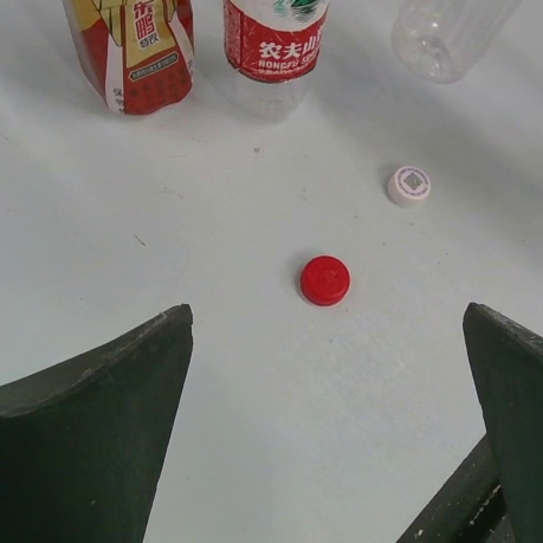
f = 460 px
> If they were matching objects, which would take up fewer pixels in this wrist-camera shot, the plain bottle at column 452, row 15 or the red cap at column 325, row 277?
the plain bottle
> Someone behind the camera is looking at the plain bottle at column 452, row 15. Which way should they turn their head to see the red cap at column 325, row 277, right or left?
left
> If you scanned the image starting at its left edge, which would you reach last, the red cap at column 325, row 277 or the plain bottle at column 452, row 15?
the plain bottle
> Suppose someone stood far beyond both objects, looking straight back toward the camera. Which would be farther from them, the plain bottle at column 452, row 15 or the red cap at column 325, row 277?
the red cap
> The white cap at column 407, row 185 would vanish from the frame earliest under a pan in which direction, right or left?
left
